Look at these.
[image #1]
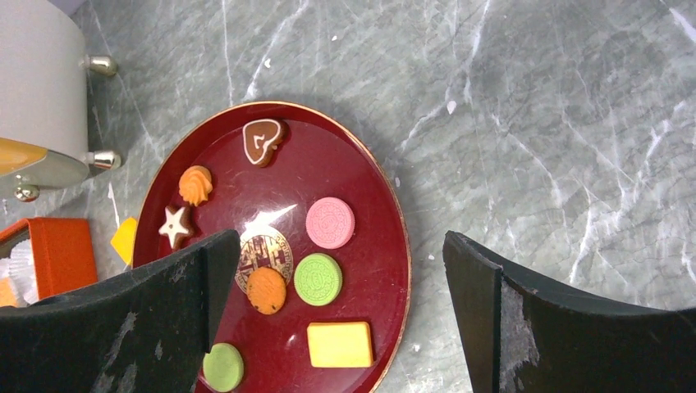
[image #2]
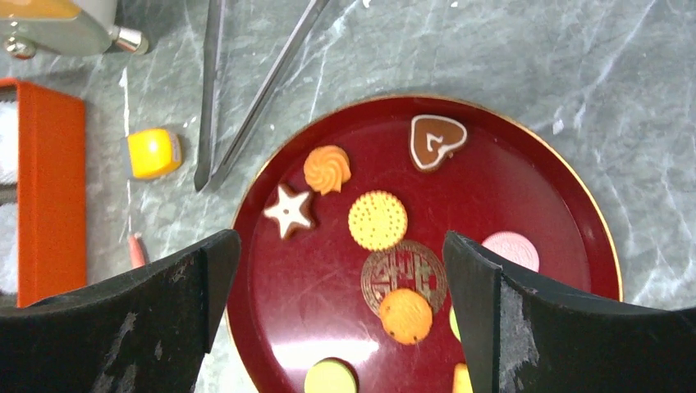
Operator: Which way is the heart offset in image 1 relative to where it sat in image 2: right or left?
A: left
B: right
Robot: A
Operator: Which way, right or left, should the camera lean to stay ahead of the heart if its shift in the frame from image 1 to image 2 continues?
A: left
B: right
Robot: B
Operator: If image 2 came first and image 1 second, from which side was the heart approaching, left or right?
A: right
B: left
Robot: A
